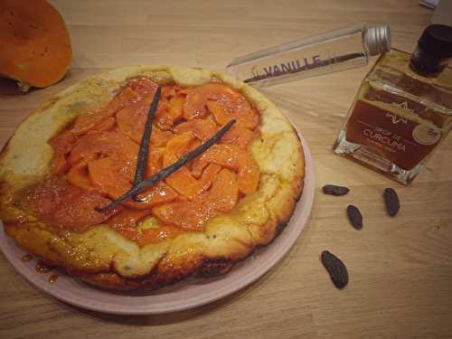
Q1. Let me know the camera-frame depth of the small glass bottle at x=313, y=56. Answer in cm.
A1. 49.9 cm.

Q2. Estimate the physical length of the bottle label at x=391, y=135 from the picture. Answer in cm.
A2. 8.1 cm.

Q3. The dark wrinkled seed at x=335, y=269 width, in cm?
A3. 1.5 cm.

